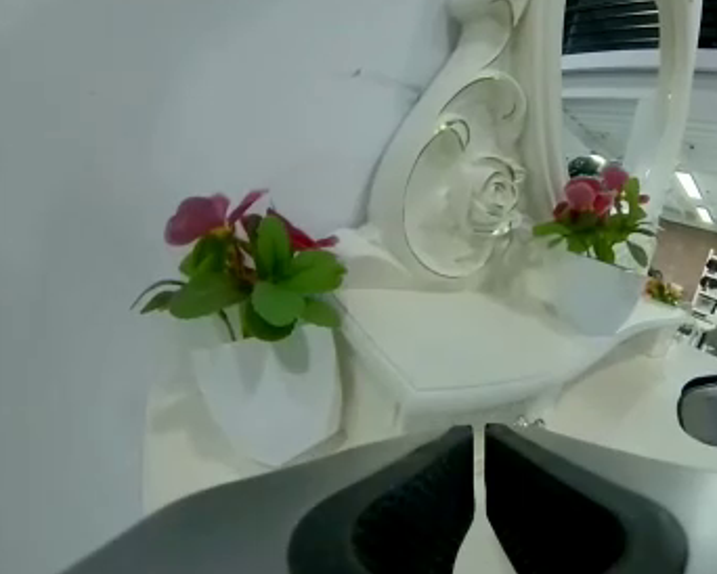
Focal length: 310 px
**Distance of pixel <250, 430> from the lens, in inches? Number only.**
6.5

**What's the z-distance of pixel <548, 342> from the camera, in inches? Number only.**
7.8

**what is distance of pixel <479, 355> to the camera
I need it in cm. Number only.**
17.0

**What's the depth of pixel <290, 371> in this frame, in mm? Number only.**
171

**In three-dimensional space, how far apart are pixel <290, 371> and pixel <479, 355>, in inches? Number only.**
4.1

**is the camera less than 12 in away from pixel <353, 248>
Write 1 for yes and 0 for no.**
1

